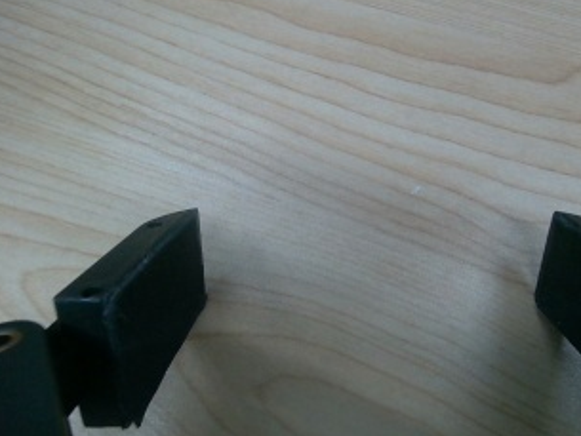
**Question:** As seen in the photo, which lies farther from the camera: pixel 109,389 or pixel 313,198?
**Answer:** pixel 313,198

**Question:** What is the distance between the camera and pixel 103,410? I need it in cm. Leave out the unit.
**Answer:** 6.6

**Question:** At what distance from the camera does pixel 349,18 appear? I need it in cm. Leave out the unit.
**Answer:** 14.7

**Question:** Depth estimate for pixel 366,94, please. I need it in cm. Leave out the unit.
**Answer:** 12.9

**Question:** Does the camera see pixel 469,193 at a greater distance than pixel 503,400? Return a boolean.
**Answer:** true

